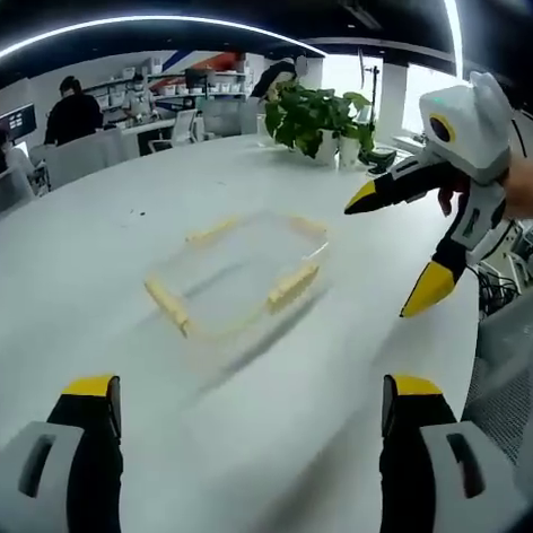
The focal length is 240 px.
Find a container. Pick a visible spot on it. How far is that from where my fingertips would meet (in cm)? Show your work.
Where the fingertips would meet: at (260, 359), depth ≈ 12.4 cm
Container: at (243, 276), depth ≈ 29.9 cm
Ahead = object depth − fingertip depth = 29.9 − 12.4 = 17.5 cm
Right of the fingertips ≈ -2.4 cm
Down from the fingertips ≈ -3.9 cm
Straight-line distance = √(ahead² + right² + down²) = √(17.5² + (-2.4)² + (-3.9)²) = 18.1 cm
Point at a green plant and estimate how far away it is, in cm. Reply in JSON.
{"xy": [296, 118], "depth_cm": 62.2}
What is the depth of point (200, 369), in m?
0.201
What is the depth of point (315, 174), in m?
0.617
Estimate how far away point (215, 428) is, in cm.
15.9
